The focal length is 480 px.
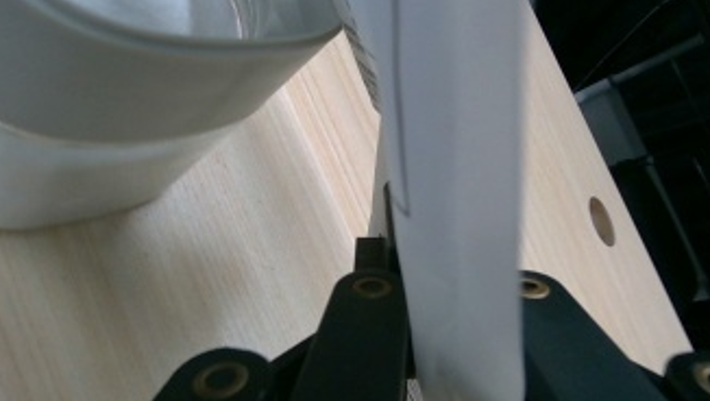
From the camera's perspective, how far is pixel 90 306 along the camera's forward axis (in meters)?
0.148

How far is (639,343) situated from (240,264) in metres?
0.370

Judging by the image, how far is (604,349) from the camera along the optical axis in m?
0.062

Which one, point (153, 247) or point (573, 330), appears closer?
point (573, 330)

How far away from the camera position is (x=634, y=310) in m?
0.414

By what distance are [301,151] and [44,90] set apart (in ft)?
0.473

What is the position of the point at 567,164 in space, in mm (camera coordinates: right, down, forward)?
(192, -32, 416)

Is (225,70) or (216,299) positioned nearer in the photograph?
(225,70)

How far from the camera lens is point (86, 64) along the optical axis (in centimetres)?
7.2

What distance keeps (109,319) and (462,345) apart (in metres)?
0.125

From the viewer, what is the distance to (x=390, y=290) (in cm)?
7.6

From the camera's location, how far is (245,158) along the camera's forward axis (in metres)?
0.199

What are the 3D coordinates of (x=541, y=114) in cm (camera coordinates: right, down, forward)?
(16.8, -7.7, 41.5)

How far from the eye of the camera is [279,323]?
0.186 meters

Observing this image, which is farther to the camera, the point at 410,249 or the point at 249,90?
the point at 249,90

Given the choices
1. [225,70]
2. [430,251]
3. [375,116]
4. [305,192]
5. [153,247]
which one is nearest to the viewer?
[430,251]

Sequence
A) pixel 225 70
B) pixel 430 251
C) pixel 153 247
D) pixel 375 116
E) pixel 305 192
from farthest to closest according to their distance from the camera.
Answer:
pixel 375 116, pixel 305 192, pixel 153 247, pixel 225 70, pixel 430 251

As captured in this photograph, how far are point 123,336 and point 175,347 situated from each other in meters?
0.017

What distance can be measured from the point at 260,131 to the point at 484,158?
17.0 cm

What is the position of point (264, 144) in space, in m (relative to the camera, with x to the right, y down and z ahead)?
(-0.039, -0.024, 0.208)

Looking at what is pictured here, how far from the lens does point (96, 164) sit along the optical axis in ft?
0.386

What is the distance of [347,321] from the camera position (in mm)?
70

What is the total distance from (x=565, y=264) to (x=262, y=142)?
0.847ft
